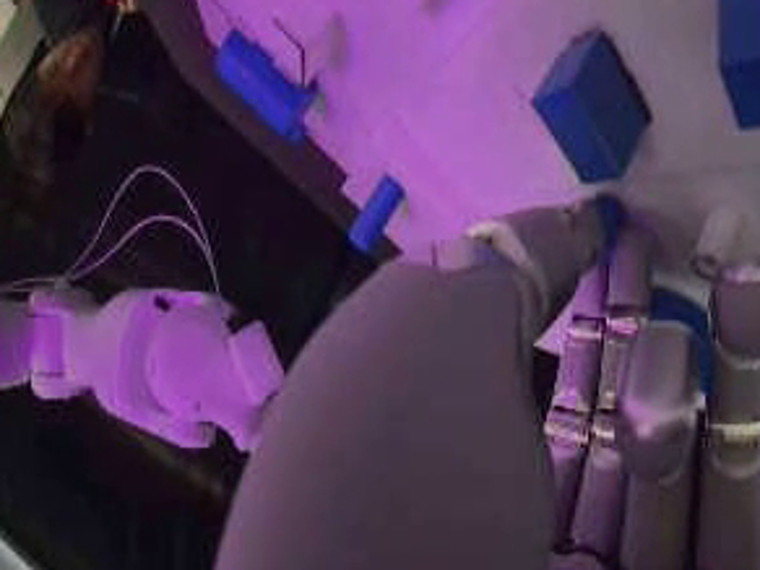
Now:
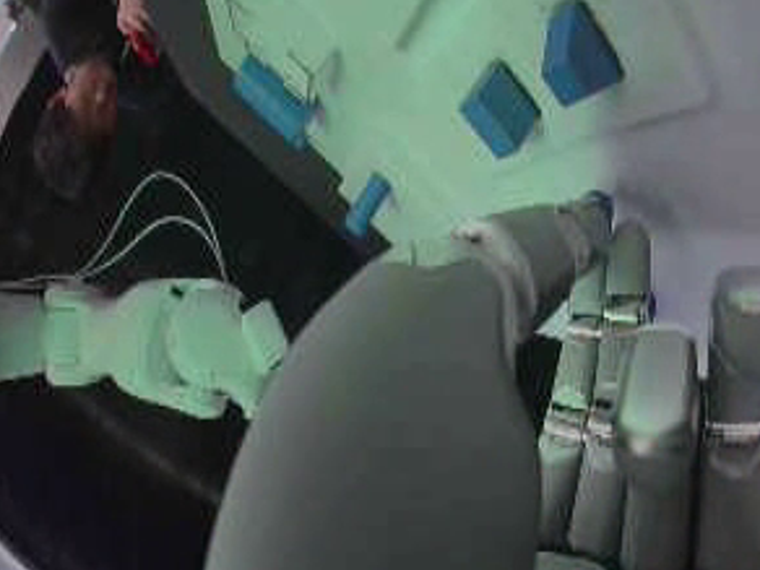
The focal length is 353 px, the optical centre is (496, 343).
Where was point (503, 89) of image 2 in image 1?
[607, 75]
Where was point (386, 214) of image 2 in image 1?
[399, 222]
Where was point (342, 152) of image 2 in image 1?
[346, 147]
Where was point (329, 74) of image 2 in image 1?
[329, 48]
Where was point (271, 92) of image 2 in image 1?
[259, 73]
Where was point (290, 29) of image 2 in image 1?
out of view
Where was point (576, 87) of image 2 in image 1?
out of view
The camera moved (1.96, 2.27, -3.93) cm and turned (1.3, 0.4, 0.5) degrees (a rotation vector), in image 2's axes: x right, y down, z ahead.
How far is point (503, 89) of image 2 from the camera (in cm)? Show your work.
Match in image 1: (607, 75)
Lens distortion: too large to triangulate
Estimated depth ≈ 10.4 cm
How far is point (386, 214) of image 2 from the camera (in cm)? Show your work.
Match in image 1: (399, 222)
Lens distortion: too large to triangulate
Estimated depth ≈ 31.4 cm
